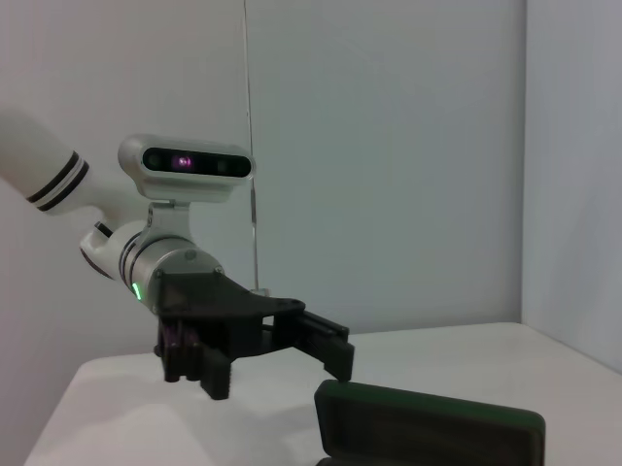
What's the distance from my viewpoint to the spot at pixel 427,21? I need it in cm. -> 73.7 cm
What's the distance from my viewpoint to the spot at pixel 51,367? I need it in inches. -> 28.6 in
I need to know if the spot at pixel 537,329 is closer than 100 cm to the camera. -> yes
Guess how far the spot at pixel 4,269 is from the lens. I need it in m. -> 0.698 m
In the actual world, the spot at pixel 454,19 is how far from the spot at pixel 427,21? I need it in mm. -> 36 mm
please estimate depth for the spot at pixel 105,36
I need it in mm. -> 667 mm
